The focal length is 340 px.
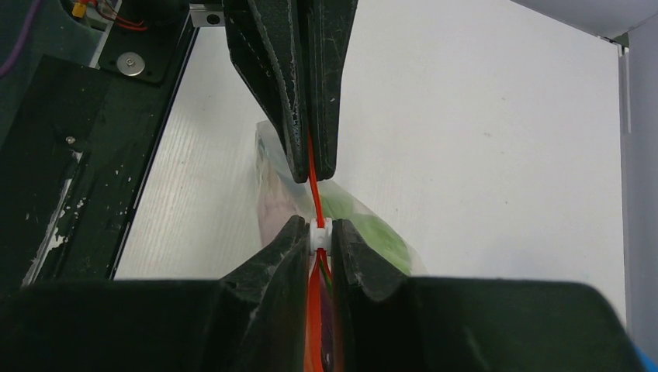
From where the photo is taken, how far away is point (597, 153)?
0.55m

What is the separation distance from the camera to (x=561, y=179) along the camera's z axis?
1.704ft

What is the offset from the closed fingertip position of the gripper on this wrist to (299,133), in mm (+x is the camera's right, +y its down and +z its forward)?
(-8, -38, -22)

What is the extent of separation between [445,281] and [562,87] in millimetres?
676

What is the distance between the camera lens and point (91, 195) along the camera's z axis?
1.160 feet

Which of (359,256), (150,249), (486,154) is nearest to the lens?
(359,256)

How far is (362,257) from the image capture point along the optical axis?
95mm

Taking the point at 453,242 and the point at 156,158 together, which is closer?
the point at 156,158

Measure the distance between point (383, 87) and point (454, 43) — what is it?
0.503 ft

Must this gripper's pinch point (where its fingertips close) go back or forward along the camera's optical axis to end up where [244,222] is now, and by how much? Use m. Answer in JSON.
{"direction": "forward", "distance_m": 0.239}

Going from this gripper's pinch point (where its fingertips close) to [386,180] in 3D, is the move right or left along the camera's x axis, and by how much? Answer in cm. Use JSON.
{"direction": "right", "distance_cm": 8.3}

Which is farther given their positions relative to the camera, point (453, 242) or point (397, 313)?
point (453, 242)

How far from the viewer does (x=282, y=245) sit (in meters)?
0.11

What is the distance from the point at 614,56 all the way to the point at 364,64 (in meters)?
0.50

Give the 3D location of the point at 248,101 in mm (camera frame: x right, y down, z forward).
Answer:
(-97, -104, 419)

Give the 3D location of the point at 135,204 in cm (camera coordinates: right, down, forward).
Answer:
(-20.9, 2.3, 36.4)

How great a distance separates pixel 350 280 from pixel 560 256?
541 mm

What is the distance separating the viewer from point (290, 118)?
4.94 inches

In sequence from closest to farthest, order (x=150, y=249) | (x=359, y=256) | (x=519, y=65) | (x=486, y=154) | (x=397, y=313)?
1. (x=397, y=313)
2. (x=359, y=256)
3. (x=150, y=249)
4. (x=486, y=154)
5. (x=519, y=65)

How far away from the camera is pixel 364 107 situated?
458 millimetres

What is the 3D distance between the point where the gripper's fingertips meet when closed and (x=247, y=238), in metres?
0.26

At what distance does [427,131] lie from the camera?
47.6 cm

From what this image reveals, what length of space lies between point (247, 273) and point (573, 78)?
2.276 ft

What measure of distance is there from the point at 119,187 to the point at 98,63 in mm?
145

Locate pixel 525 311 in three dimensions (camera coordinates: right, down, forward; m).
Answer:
(0.019, 0.012, 0.032)

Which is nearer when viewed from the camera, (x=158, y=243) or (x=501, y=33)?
(x=158, y=243)

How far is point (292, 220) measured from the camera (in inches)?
5.32
